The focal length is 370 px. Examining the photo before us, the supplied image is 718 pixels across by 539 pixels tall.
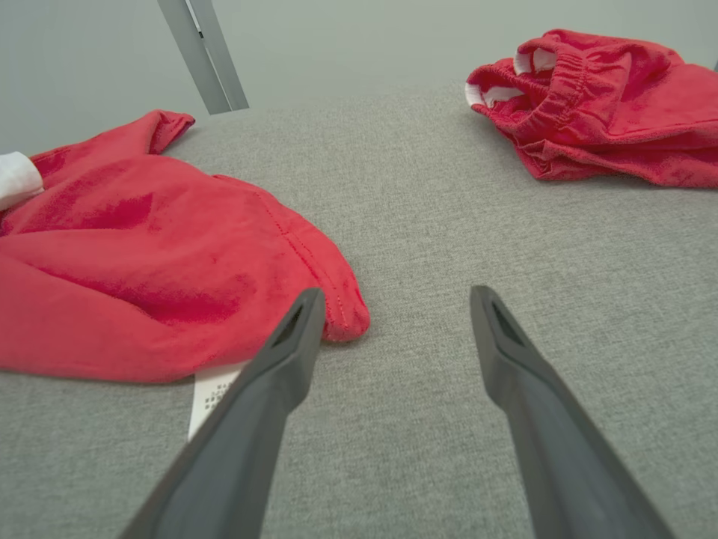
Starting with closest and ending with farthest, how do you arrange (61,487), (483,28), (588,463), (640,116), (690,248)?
1. (588,463)
2. (61,487)
3. (690,248)
4. (640,116)
5. (483,28)

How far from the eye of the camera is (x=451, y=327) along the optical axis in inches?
6.14

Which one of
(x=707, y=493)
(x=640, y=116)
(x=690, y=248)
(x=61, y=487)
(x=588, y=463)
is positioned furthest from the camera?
(x=640, y=116)

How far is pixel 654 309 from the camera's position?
14.7 centimetres

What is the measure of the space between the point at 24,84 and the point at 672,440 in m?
0.916

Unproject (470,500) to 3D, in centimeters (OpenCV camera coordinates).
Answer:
(3.5, 7.4, 11.5)

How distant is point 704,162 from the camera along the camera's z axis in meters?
0.184

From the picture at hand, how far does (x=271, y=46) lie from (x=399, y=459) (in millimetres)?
662

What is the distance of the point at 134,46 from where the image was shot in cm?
60.0

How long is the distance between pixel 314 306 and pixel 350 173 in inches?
6.36

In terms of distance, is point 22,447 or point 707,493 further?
point 22,447

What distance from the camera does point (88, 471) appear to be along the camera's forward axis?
0.464ft

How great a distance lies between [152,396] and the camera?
0.516 feet

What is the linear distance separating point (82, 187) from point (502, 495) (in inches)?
10.64

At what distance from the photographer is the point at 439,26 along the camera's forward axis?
597mm

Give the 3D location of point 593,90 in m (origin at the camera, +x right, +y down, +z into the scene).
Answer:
(0.123, -0.095, 0.183)

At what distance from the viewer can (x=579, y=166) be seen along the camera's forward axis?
199mm

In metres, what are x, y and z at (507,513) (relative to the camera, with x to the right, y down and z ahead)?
(0.046, 0.076, 0.111)

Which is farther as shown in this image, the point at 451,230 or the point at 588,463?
the point at 451,230

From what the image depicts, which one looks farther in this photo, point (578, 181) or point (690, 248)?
point (578, 181)

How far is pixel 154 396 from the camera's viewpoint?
15.7 cm

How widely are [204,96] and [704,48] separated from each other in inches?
37.32

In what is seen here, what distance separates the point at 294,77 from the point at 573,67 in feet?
1.817
